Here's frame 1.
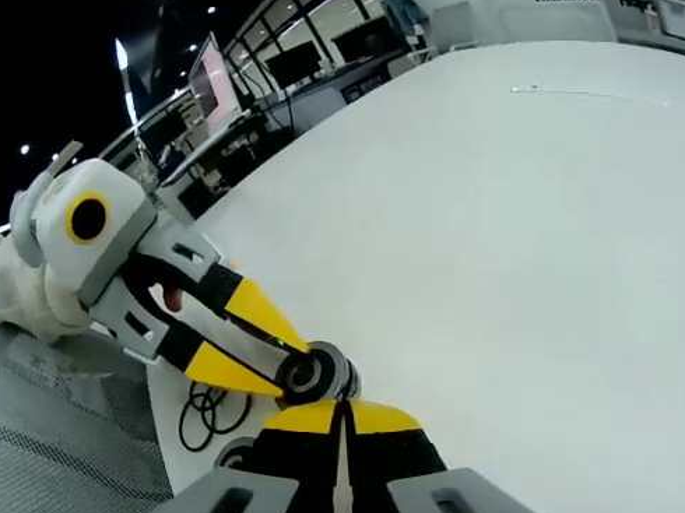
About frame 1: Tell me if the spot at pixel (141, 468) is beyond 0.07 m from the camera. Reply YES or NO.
YES
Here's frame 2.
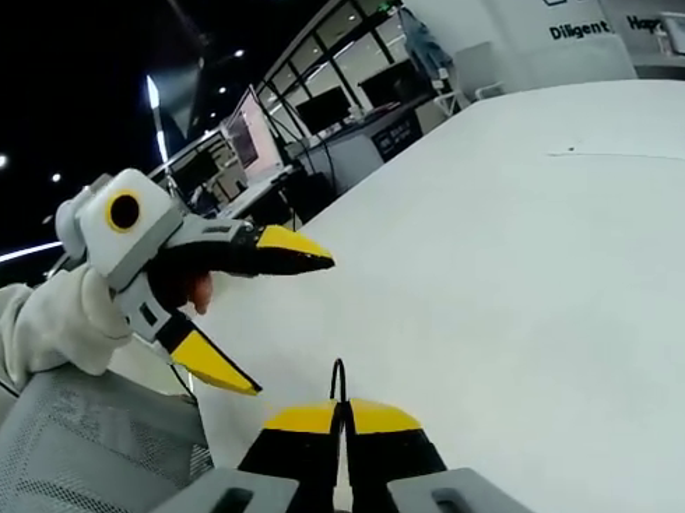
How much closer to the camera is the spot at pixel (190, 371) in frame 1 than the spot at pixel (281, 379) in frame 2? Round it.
0.15 m
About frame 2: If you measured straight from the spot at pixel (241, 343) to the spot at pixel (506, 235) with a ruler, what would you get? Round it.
Around 0.35 m
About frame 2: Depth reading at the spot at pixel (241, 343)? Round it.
Around 0.37 m
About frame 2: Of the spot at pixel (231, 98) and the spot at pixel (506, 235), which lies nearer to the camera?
The spot at pixel (506, 235)
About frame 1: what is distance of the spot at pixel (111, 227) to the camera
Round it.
Around 0.13 m
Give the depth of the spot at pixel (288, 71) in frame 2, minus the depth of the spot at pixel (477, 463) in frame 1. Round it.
4.11 m
